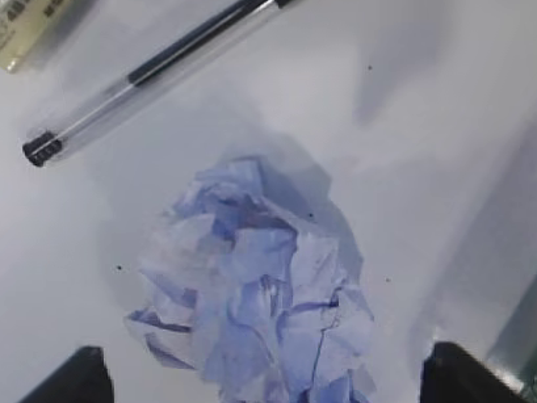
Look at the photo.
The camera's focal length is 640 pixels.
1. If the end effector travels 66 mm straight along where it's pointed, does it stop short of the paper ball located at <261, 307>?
No.
